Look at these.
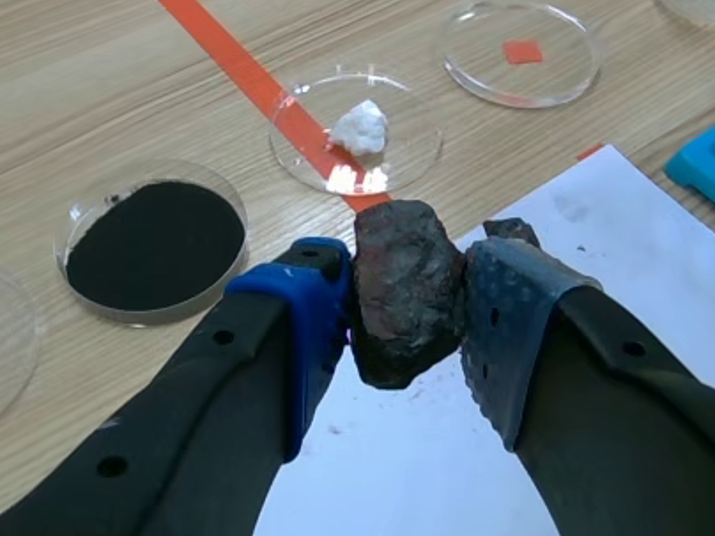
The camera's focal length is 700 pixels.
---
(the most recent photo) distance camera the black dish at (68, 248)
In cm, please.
31.6 centimeters

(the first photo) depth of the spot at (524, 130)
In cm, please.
37.6 centimeters

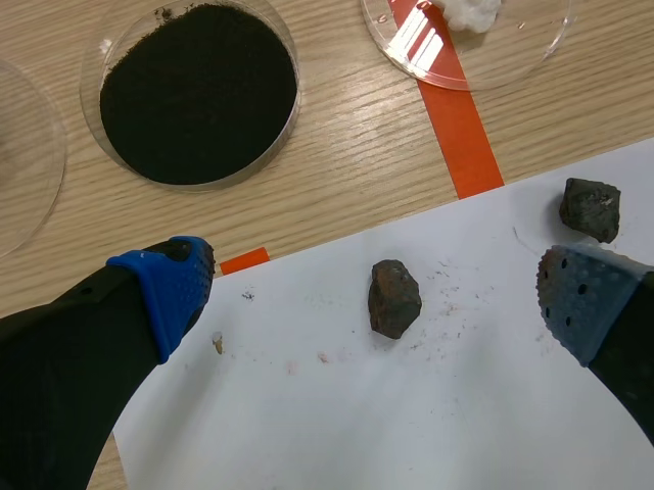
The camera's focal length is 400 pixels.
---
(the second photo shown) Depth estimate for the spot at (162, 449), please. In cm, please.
15.7 centimeters

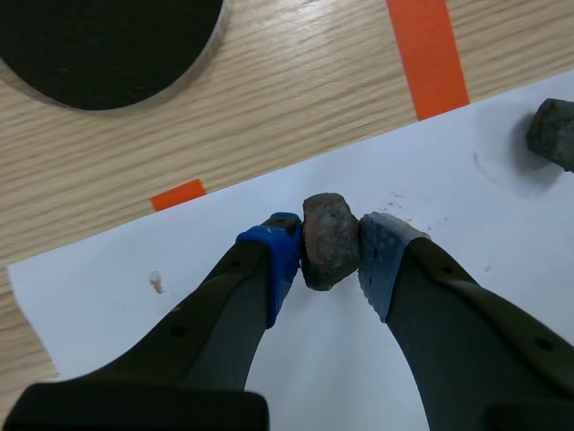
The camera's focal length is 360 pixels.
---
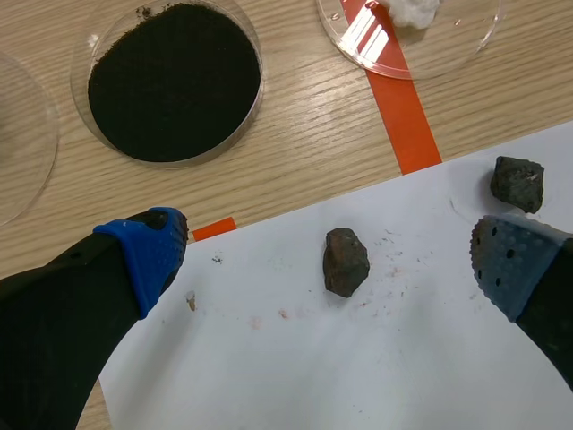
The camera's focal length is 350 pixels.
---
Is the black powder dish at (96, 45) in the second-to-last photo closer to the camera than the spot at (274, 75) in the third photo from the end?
Yep

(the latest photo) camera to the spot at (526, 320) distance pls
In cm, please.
8.3 centimeters

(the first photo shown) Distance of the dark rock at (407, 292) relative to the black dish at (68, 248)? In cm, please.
22.9 centimeters

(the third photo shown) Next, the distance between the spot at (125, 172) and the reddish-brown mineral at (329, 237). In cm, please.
7.7 centimeters

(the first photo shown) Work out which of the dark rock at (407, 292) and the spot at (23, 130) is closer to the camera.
The dark rock at (407, 292)

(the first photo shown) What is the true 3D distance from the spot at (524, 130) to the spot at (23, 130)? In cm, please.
26.7 centimeters

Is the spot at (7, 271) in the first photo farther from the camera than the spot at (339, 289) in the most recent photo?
Yep

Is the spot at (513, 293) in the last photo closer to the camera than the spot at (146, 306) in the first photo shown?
Yep

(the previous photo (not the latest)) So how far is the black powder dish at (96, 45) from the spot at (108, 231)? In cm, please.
6.2 centimeters

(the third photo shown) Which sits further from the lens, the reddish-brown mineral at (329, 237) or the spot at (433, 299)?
The reddish-brown mineral at (329, 237)

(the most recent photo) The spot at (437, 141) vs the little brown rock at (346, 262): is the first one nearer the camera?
Nope

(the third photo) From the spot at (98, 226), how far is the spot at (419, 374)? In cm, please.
11.9 centimeters

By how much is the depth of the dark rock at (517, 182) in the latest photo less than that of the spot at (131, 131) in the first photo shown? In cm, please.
21.7 centimeters

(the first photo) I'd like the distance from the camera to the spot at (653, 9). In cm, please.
44.0 centimeters

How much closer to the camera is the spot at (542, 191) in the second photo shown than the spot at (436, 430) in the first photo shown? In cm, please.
11.3 centimeters

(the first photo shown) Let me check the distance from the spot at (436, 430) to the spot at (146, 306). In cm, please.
13.2 centimeters

